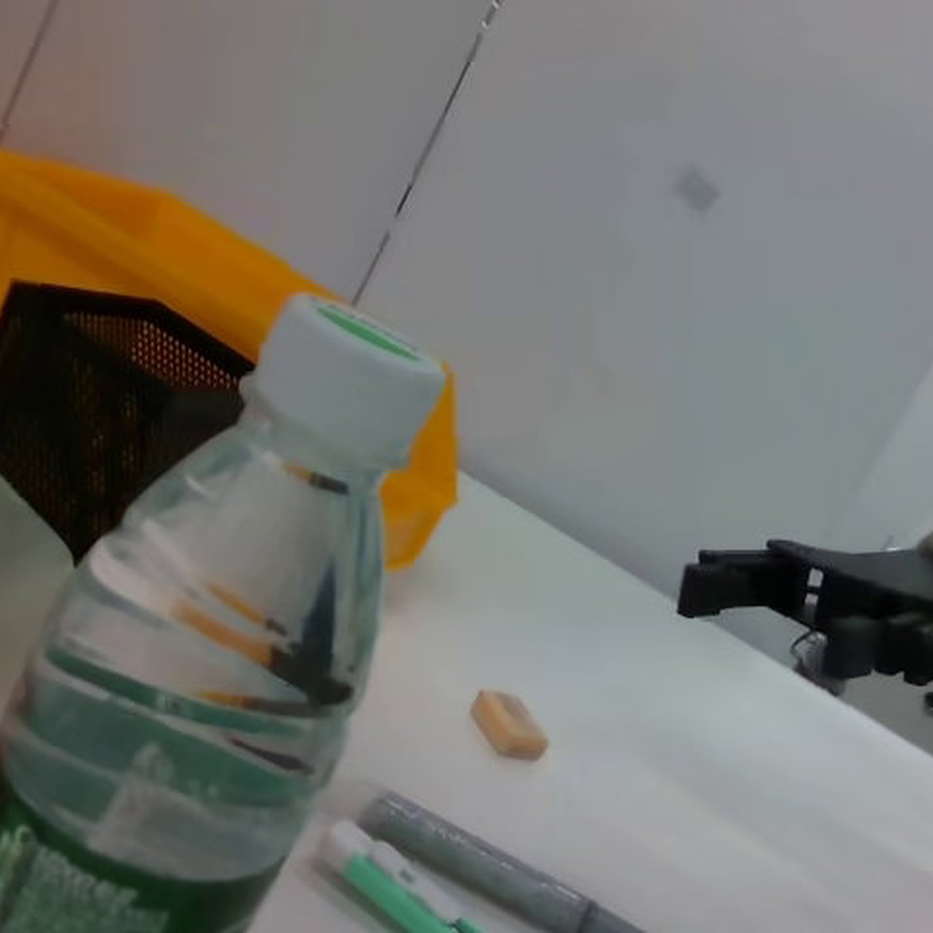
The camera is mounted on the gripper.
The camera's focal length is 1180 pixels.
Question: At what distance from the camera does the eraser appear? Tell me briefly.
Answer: Maybe 49.4 cm.

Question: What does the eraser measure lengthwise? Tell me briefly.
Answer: Looks like 3.7 cm.

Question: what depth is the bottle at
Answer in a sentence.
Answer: It's roughly 19.2 cm from the lens.

